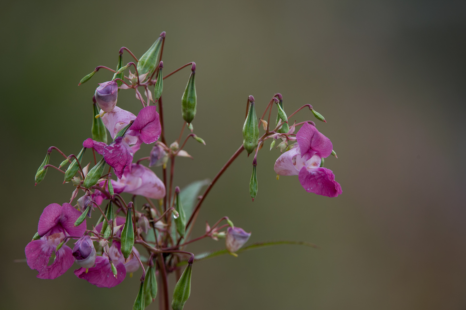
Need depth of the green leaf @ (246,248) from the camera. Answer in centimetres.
17.7 centimetres or so.
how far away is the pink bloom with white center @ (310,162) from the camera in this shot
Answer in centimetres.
It's about 14.9 centimetres away.
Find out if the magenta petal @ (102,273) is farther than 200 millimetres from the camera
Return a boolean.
False
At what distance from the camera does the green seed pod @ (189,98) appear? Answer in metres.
Looks like 0.154 metres.
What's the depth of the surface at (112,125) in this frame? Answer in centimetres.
It's about 14.9 centimetres away.
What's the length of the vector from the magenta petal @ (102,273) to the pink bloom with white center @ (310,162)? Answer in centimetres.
Approximately 9.8 centimetres.
